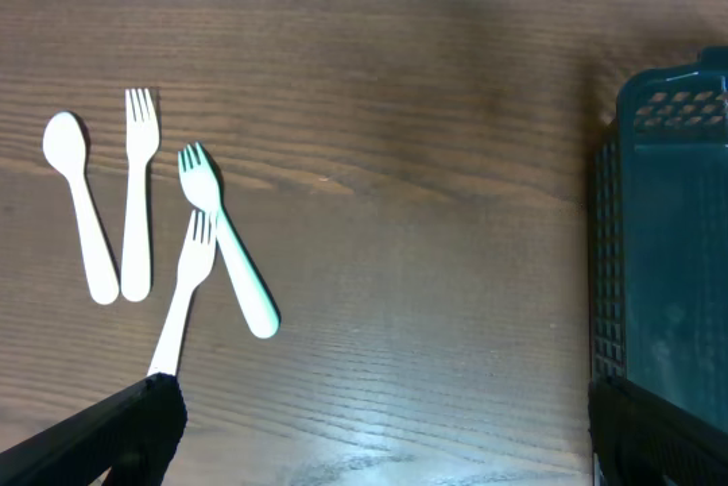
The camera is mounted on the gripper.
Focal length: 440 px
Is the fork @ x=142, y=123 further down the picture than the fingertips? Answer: no
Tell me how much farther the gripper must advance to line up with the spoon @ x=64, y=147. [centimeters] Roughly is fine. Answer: 28 cm
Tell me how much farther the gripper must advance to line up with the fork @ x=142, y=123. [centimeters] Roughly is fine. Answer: 28 cm
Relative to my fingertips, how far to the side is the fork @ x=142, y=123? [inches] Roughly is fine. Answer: left by 7 in
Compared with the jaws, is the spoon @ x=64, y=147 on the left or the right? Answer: left
